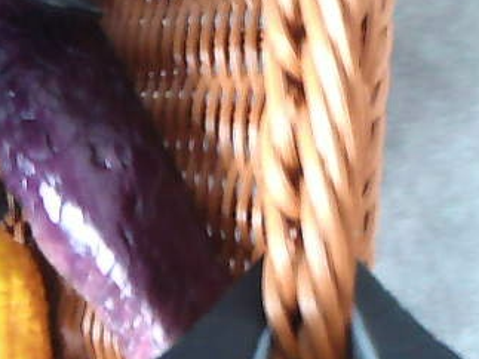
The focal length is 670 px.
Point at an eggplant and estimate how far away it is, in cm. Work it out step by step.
Pixel: (83, 165)
Opposite edges: (2, 180), (139, 103)
Size in the image = √((139 − 2)² + (180 − 103)²) = 157 px
Physical size ≈ 4.4 cm
Depth = focal length × physical size / size in the image = 670 × 4.4 / 157 = 18.8 cm
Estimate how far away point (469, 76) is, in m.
0.224
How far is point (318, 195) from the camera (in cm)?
9.8
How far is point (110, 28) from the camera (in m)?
0.225
